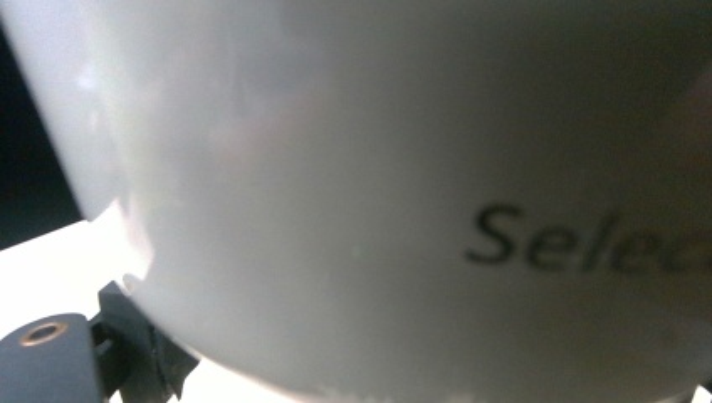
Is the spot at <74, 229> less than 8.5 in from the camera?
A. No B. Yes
A
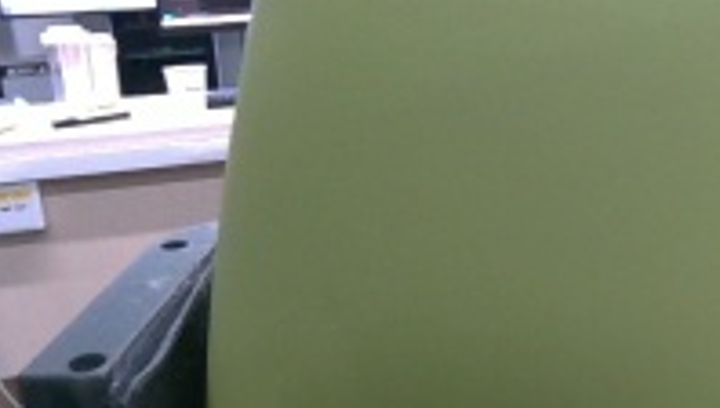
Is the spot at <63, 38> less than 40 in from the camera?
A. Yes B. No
B
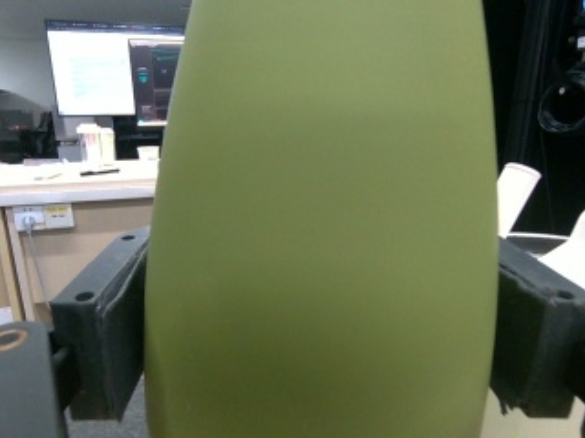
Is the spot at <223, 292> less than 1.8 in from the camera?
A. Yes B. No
B
